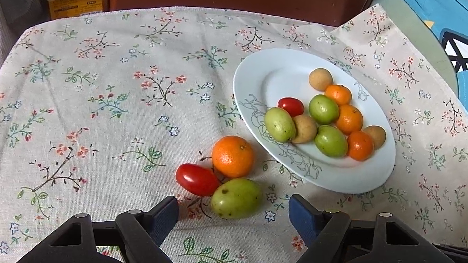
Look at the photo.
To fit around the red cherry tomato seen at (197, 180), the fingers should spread 0.020 m.
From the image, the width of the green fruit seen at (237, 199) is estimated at 0.034 m.
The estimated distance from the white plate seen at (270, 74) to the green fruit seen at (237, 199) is 0.166 m.
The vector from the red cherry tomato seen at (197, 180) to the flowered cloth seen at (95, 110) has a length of 0.117 m.
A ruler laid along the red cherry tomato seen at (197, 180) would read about 0.031 m.
